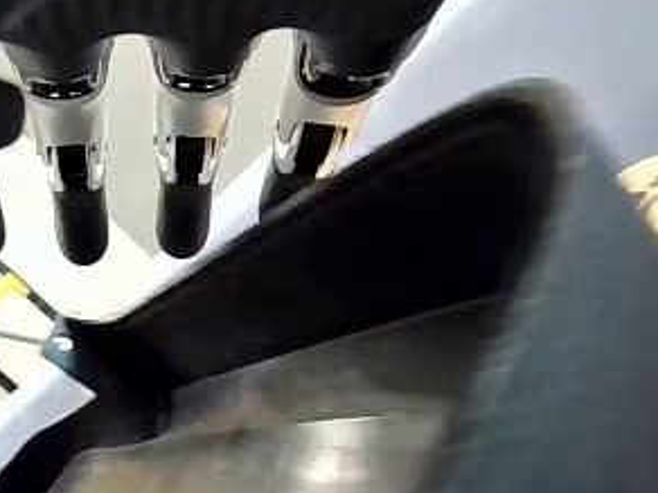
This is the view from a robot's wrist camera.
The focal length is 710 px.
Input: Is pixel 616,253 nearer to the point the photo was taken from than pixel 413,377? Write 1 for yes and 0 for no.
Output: 1
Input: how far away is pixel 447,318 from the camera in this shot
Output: 143 mm
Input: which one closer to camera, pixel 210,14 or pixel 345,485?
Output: pixel 210,14
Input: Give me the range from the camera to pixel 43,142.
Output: 144 mm
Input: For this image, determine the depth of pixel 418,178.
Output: 135 mm
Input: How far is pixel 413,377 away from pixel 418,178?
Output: 37 mm
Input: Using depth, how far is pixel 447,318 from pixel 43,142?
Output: 88 mm
